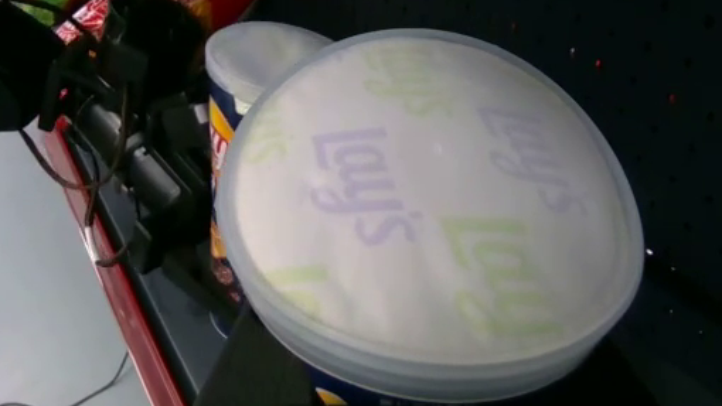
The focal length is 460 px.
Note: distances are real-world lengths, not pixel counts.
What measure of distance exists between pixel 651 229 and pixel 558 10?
0.170 metres

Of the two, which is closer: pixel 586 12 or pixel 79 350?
pixel 586 12

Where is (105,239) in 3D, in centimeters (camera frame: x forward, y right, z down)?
(41.9, -23.3, 3.4)

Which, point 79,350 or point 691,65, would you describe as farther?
point 79,350

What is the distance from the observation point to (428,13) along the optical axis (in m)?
0.419

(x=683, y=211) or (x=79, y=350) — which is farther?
(x=79, y=350)

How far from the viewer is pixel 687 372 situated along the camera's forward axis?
34.4 centimetres

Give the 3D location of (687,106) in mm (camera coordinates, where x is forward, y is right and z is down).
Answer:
(282, 200, -59)

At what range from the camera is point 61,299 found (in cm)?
148.3

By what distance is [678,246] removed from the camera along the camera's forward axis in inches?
12.59

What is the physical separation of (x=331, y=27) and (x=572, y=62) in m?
0.297

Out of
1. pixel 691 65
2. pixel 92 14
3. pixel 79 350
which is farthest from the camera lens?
pixel 79 350

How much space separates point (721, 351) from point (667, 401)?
0.172 feet

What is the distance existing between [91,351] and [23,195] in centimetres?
82.1

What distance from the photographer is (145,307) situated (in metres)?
0.371

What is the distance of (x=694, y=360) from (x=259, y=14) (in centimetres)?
63.1

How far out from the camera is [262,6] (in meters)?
0.643

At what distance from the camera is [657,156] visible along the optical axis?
0.308 metres

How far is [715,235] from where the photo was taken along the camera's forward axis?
11.73 inches

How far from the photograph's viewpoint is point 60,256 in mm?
1592

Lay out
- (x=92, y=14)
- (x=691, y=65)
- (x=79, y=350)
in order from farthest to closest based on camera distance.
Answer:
(x=79, y=350) → (x=92, y=14) → (x=691, y=65)

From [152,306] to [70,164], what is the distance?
0.738 ft

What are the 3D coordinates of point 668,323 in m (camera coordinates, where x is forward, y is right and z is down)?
(0.345, 0.231, 0.090)
